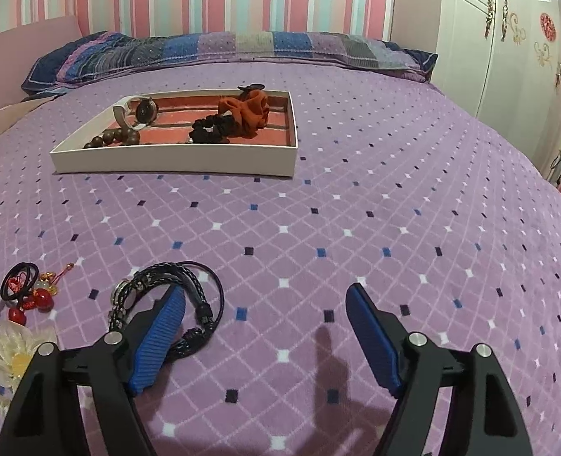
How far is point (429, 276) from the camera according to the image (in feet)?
0.56

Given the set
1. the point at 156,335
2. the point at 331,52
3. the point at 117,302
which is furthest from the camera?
the point at 331,52

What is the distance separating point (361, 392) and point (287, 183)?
0.20 m

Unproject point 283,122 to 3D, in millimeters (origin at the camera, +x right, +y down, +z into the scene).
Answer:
(7, -163, 375)

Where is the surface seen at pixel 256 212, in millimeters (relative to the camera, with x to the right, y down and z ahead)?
(-20, -13, 216)

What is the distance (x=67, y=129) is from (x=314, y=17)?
158.0 cm

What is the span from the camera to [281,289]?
160 mm

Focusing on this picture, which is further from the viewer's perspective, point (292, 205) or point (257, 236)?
point (292, 205)

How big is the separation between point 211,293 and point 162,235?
0.224 ft

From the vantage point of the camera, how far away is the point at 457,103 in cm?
103.7

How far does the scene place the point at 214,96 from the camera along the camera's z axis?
0.41 metres

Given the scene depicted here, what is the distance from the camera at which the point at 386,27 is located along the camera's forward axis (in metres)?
1.24

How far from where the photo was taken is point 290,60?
90.7cm

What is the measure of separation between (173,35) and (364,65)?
1.26 metres

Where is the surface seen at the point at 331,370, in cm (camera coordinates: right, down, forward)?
(2.9, 7.7, 12.2)

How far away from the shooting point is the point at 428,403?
4.7 cm

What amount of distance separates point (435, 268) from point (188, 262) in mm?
189

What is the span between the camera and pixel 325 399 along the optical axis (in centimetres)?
11.0

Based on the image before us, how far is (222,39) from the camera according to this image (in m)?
0.86

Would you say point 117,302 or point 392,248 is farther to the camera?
point 392,248

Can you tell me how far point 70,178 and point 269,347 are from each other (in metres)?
0.31

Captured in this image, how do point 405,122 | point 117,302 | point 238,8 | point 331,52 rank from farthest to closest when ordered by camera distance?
point 238,8 → point 331,52 → point 405,122 → point 117,302

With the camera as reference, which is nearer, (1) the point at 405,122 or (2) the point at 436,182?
(2) the point at 436,182
